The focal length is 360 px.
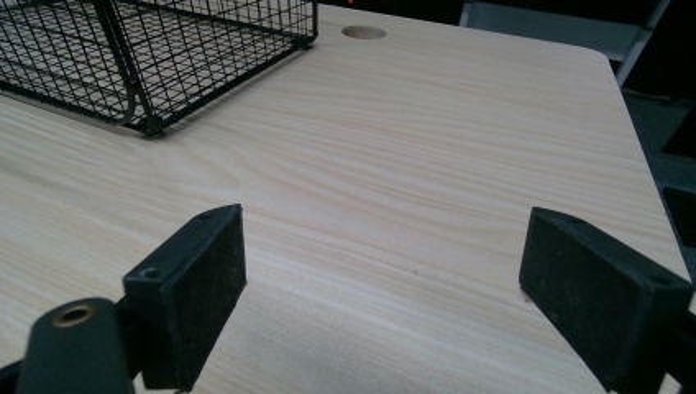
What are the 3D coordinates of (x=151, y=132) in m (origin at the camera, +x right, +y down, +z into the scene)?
(-0.118, -0.039, 0.215)

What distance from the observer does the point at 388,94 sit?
0.921ft

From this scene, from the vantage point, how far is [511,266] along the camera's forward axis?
159mm

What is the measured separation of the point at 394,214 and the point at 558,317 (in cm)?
10.4

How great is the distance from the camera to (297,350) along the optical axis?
12.7 centimetres

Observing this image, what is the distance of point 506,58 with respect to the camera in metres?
0.354

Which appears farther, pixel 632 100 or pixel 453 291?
pixel 632 100

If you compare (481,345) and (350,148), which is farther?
(350,148)

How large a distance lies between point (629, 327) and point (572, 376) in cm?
8.0

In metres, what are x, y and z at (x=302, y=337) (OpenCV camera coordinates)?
(-0.016, 0.052, 0.131)

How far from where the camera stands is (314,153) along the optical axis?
21.7 cm

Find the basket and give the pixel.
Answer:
(163,56)

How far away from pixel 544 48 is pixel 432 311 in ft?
1.189

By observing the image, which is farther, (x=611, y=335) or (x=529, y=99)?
(x=529, y=99)

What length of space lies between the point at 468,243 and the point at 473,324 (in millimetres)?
42

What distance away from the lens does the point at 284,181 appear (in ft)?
0.645

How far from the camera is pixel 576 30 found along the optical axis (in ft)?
5.375

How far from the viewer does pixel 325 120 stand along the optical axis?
0.808 ft
